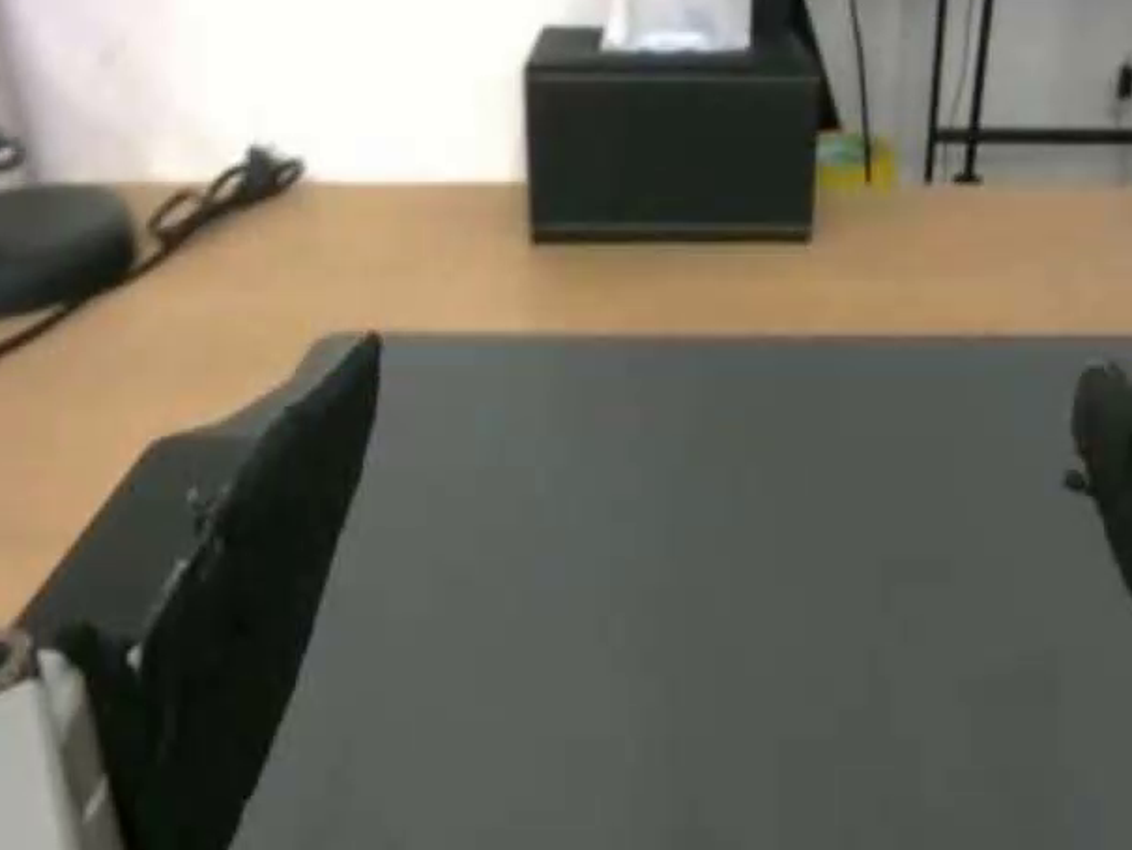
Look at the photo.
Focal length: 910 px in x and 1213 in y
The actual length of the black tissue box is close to 7.6 inches.
